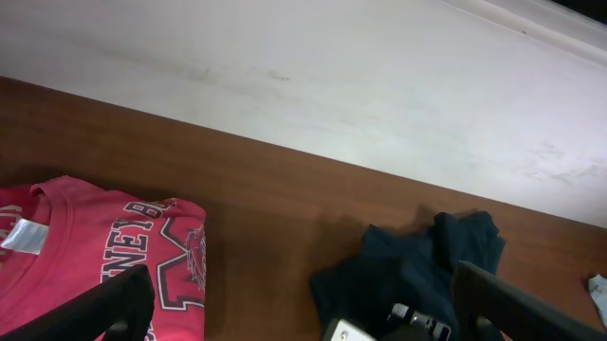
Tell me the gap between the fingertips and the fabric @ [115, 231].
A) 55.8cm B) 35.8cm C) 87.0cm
B)
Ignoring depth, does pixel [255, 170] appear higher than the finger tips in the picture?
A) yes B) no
A)
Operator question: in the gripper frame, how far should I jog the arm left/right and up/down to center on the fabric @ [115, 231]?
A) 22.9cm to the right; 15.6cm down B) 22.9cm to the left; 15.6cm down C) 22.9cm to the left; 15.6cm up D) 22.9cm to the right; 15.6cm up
B)
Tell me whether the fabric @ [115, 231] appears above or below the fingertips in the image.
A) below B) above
B)
